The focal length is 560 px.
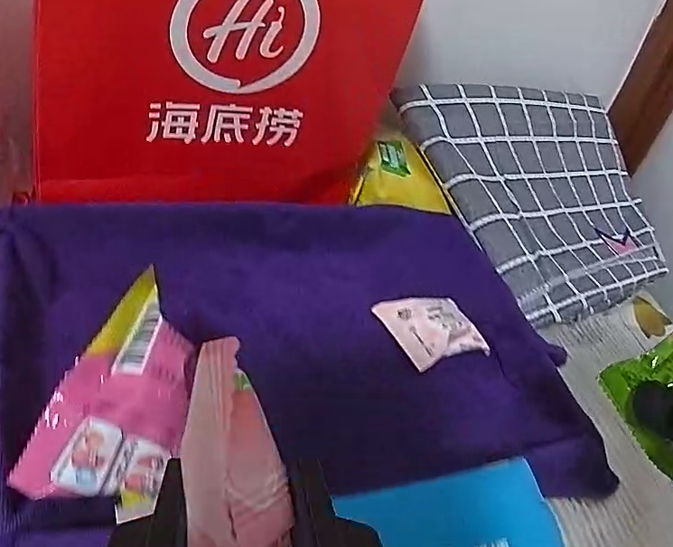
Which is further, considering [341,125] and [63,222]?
[341,125]

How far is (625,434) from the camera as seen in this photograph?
381 mm

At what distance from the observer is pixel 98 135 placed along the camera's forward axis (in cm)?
29.0

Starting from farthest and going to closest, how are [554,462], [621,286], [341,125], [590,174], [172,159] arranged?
[590,174] > [621,286] > [341,125] > [172,159] > [554,462]

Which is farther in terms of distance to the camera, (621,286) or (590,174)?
(590,174)

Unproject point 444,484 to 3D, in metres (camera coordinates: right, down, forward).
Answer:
(0.049, 0.089, 0.226)

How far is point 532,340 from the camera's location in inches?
14.23

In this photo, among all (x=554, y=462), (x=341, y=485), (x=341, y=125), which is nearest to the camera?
(x=341, y=485)

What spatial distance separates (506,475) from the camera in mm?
240

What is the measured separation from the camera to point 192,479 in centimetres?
9.4

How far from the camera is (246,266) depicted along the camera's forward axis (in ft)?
1.186

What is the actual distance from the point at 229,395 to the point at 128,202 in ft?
0.813

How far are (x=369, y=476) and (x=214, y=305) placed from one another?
137 millimetres

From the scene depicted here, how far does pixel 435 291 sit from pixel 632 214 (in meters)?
0.355

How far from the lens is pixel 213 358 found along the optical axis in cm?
11.9

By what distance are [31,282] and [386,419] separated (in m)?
0.217

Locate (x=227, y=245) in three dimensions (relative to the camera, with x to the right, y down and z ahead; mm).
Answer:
(-71, -19, 358)

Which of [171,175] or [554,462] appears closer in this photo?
[554,462]

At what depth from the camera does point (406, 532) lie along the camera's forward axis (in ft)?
0.656

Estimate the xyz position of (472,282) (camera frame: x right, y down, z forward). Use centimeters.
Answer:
(10.1, 0.5, 40.4)

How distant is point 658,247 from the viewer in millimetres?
598

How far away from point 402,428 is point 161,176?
0.210 m

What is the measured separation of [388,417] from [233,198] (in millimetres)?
173
